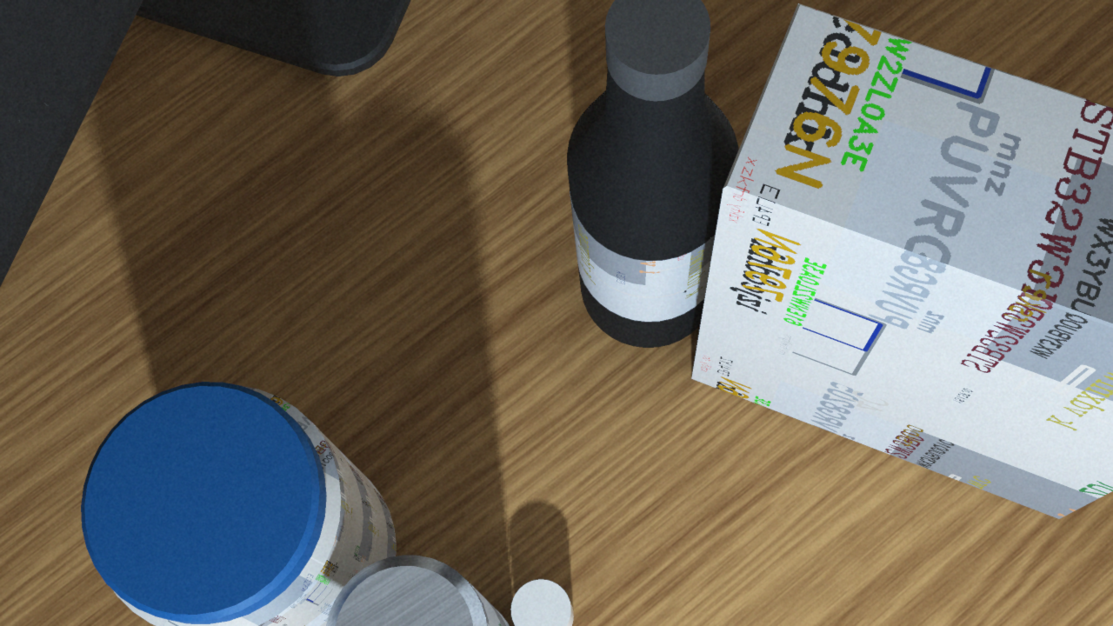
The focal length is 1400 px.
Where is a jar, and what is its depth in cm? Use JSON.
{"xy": [229, 511], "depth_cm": 45.2}
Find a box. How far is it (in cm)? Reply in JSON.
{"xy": [922, 263], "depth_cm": 39.0}
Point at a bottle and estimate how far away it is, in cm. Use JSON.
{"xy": [649, 175], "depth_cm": 45.2}
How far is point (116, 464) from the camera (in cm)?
45.9
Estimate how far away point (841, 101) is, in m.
0.401
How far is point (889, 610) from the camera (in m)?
0.571
